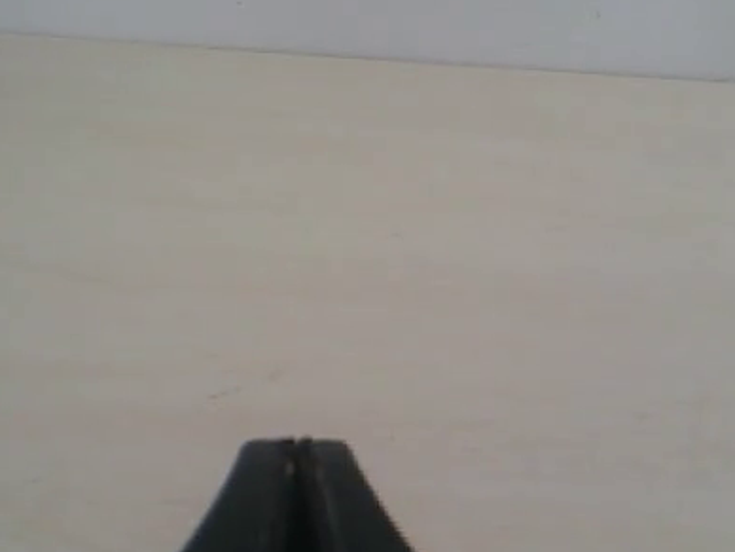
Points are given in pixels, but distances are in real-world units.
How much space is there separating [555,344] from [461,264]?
0.07m

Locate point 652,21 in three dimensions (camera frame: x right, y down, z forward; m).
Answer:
(0.191, -0.171, 0.648)

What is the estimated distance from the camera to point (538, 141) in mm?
584

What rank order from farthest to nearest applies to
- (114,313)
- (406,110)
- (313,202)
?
(406,110) > (313,202) > (114,313)

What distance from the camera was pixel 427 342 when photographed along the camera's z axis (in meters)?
0.42

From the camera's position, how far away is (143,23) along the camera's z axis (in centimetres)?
64.4

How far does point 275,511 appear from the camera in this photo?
0.10 meters

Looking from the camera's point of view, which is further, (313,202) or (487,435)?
(313,202)

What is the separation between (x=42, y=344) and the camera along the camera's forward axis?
0.39m

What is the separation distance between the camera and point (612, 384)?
0.41m

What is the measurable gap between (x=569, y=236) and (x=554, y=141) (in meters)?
0.11

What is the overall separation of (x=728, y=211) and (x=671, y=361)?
0.489 feet

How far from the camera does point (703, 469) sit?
0.37m

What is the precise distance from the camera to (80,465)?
13.33 inches

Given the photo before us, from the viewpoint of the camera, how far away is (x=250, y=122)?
57.2 cm

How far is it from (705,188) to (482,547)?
0.31 meters

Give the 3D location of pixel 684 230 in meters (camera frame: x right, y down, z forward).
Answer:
(0.168, -0.024, 0.514)

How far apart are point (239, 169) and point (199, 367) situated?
0.552ft

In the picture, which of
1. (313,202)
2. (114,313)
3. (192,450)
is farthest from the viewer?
(313,202)

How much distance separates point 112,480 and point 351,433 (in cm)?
9.3

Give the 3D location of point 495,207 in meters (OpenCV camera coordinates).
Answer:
(0.069, -0.037, 0.515)

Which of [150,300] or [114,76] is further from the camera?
[114,76]

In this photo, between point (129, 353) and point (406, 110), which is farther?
point (406, 110)
